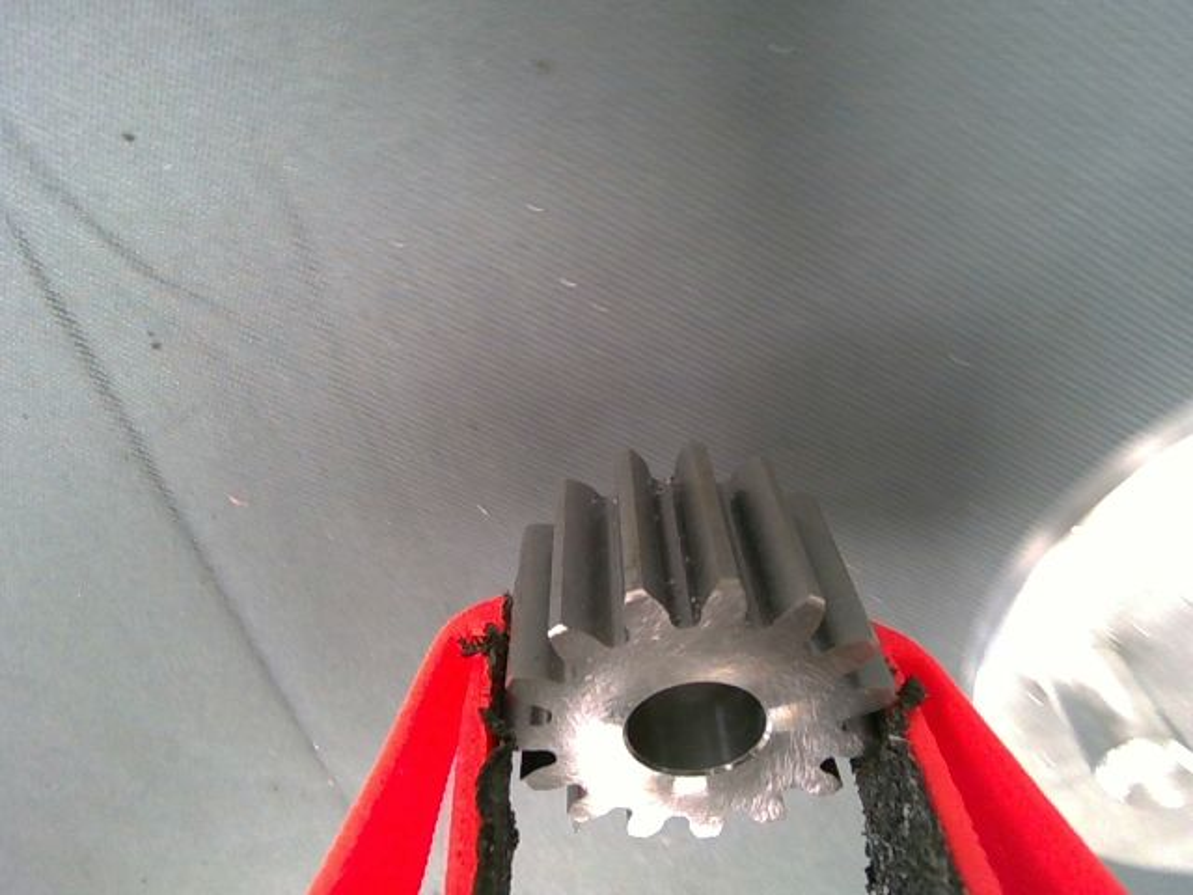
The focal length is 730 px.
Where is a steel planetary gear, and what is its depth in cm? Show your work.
Pixel: (698, 666)
Endpoints: (509, 711), (849, 578)
Apparent size = √((849 - 509)² + (711 - 578)²) = 365 px
Real size ≈ 3.8 cm
Depth = focal length × real size / apparent size = 730 × 3.8 / 365 = 7.6 cm
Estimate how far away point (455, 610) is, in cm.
14.0
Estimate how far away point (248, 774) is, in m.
0.168
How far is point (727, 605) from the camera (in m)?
0.068
